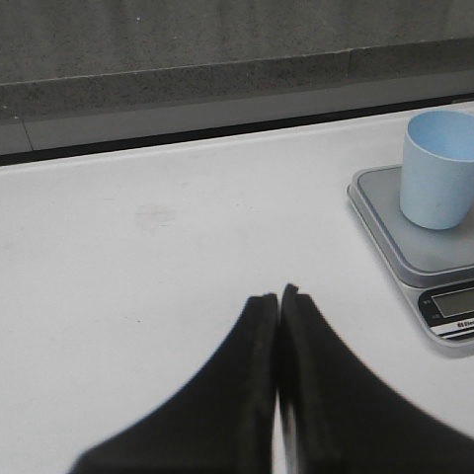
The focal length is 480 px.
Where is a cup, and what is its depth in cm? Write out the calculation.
Location: (451, 150)
Edges: (412, 222), (466, 113)
Span in the image = sqrt((466 - 412)^2 + (222 - 113)^2) = 122 px
True span ≈ 10.2 cm
Depth = focal length * true span / span in the image = 480 * 10.2 / 122 = 40.1 cm
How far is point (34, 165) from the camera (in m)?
0.552
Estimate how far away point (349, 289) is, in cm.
42.2
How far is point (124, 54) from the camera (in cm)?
55.0
